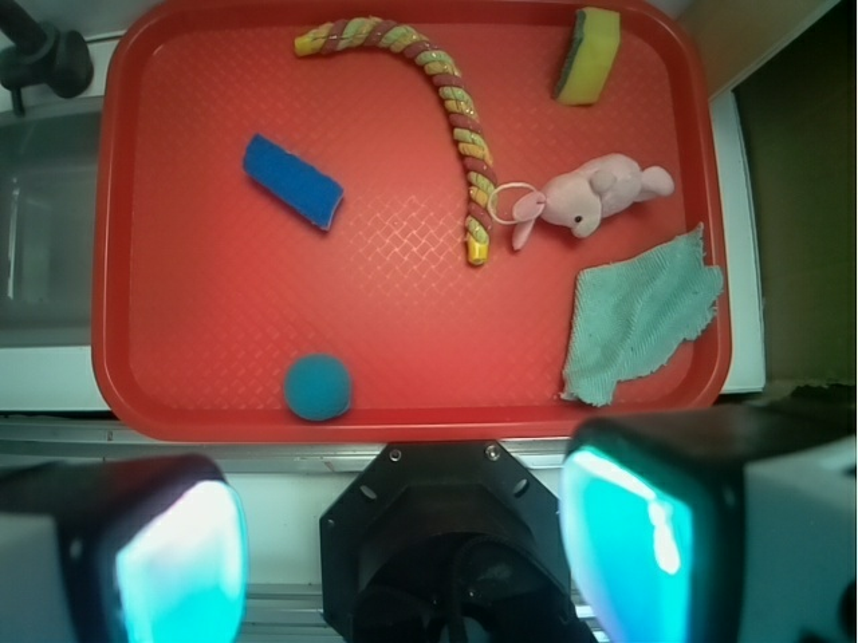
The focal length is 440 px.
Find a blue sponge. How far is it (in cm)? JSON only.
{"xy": [294, 181], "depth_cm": 27.1}
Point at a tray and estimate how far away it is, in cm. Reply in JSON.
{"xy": [389, 307], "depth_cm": 28.3}
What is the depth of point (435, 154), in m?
0.288
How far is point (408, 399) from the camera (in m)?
0.281
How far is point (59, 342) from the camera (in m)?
0.283
